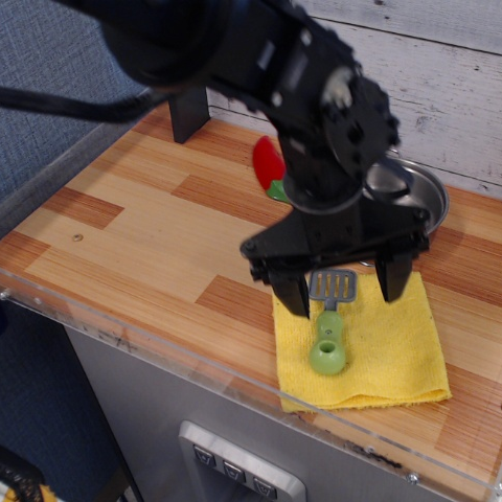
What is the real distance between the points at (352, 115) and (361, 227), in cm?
8.4
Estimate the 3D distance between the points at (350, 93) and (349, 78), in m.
0.006
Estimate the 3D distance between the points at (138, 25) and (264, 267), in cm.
20.5
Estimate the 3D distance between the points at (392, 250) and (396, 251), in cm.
0.3
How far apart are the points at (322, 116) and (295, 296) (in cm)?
14.6
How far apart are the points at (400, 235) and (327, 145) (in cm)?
9.5
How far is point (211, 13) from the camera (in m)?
0.17
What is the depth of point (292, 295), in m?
0.36
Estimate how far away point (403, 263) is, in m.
0.35
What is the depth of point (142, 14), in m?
0.16
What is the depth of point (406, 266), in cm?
35.1
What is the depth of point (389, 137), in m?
0.28
